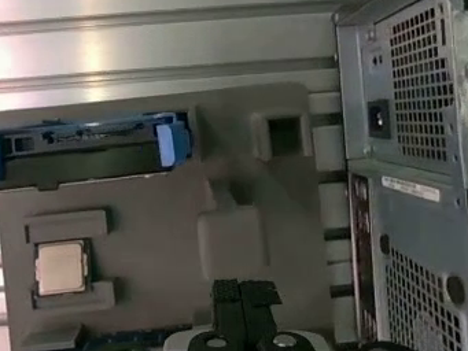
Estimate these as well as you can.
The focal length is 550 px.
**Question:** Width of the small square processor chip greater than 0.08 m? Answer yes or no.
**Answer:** No

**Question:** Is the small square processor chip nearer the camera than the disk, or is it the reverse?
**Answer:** The disk

